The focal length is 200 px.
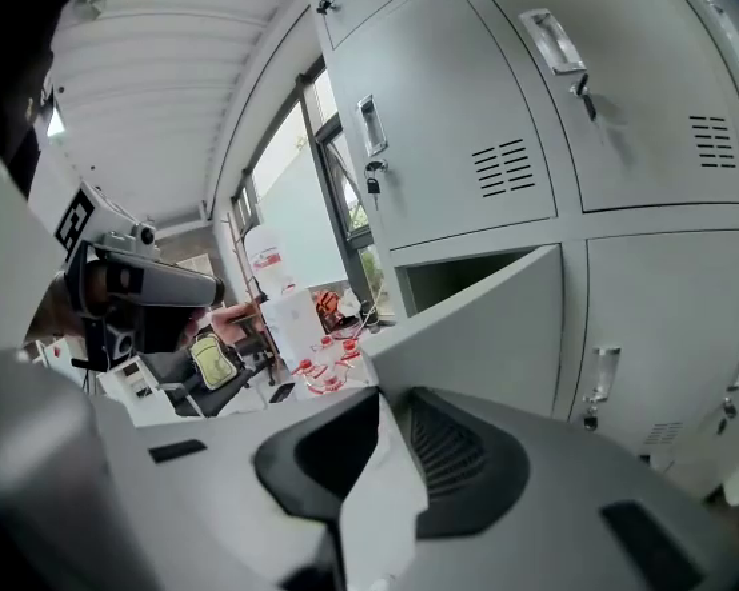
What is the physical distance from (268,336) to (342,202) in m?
1.476

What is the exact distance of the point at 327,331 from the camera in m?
1.480

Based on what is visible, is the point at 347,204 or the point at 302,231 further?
the point at 302,231

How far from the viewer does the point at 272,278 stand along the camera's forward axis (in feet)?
4.211

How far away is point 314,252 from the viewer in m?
2.023

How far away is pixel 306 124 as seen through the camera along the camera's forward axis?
135.6 centimetres

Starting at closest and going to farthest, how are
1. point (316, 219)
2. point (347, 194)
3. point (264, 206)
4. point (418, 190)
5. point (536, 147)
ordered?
point (536, 147) < point (418, 190) < point (347, 194) < point (316, 219) < point (264, 206)

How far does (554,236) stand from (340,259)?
5.492 ft

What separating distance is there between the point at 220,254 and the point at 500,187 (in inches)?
187.80

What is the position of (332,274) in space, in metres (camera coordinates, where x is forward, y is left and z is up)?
(1.931, 0.353, 0.204)

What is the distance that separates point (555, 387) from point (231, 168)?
12.584 ft

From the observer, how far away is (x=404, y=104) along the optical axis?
0.763ft

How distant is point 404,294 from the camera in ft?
1.242

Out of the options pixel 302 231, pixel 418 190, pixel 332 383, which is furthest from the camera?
pixel 302 231

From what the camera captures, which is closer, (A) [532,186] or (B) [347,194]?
(A) [532,186]

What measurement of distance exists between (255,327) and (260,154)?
7.281 ft

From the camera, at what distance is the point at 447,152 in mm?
227

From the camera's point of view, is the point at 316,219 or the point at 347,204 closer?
the point at 347,204

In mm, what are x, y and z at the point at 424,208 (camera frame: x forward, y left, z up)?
(283, -82, 132)

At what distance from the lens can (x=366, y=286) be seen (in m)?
1.641

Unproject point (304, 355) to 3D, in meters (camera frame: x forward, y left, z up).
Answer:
(1.287, 0.427, -0.392)

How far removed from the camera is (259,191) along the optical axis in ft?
8.388

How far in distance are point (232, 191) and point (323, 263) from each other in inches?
110.41
